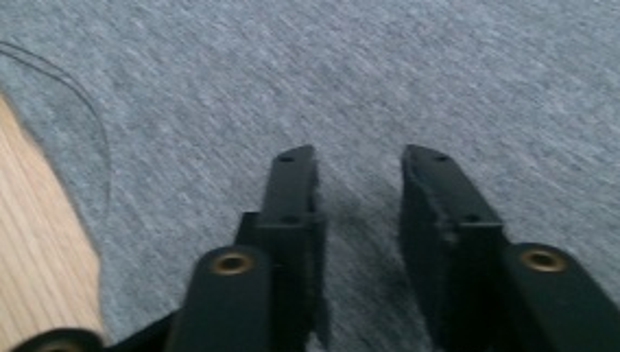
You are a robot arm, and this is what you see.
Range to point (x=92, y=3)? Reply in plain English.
169 mm, roughly.
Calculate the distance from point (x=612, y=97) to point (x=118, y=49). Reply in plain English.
That's roughly 164 mm.
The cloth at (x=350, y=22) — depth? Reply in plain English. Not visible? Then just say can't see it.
162 mm or so.
